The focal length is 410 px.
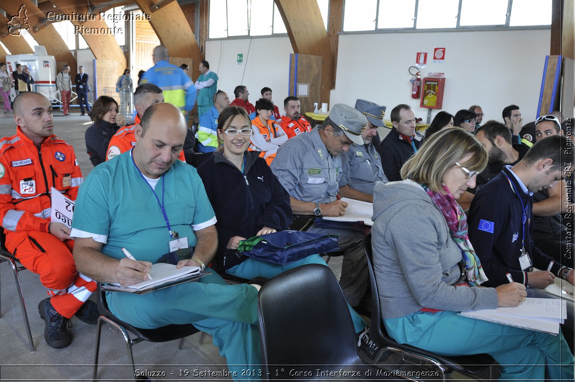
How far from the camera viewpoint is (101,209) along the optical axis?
1623mm

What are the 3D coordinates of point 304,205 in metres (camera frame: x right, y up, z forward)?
(0.11, -0.10, 2.75)

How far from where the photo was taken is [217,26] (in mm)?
13492

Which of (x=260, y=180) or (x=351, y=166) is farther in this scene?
(x=351, y=166)

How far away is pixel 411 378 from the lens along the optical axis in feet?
4.73

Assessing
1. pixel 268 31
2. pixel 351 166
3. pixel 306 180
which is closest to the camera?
pixel 306 180

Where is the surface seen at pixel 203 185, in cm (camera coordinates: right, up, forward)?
(-41, 3, 203)

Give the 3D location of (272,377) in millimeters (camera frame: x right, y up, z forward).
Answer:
(-46, -556, 1226)

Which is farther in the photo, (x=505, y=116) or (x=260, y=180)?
(x=505, y=116)

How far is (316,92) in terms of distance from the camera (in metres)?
9.64

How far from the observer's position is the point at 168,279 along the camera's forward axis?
57.4 inches

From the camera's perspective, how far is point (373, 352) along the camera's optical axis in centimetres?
214

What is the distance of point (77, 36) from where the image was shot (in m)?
17.5

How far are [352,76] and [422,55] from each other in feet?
5.57

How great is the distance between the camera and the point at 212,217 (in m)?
1.99

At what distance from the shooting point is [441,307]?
5.02 ft

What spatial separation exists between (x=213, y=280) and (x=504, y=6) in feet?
26.1

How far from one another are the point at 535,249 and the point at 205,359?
1.86m

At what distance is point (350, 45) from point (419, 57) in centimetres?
175

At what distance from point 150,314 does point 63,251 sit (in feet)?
3.06

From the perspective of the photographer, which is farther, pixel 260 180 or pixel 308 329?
pixel 260 180

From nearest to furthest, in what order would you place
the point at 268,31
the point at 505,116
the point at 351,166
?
the point at 351,166 → the point at 505,116 → the point at 268,31

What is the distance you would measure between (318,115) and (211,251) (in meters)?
7.20
